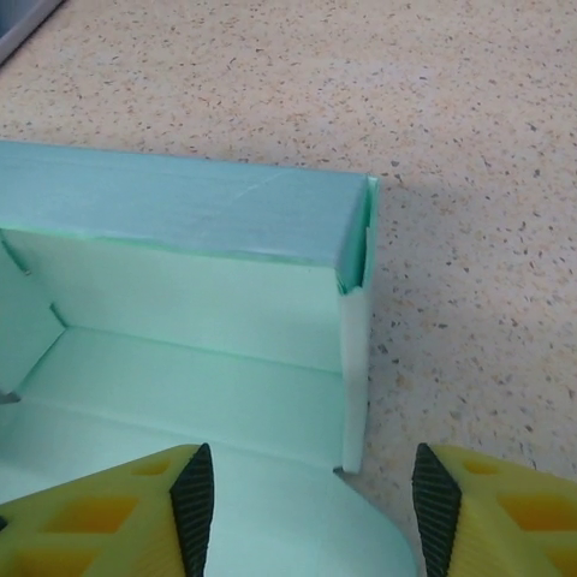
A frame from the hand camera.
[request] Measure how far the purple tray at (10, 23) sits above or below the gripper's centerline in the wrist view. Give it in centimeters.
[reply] up by 9.9
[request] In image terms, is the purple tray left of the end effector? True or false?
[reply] True
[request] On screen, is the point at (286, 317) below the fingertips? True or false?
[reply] False
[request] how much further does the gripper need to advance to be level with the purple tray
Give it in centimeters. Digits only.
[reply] 33.3
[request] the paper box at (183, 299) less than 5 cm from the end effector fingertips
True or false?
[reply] False
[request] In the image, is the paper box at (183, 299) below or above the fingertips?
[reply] Above
